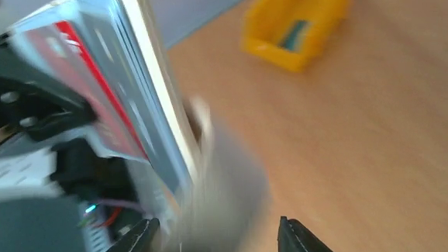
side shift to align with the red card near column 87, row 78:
Left: 6.9 cm
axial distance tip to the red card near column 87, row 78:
8.3 cm
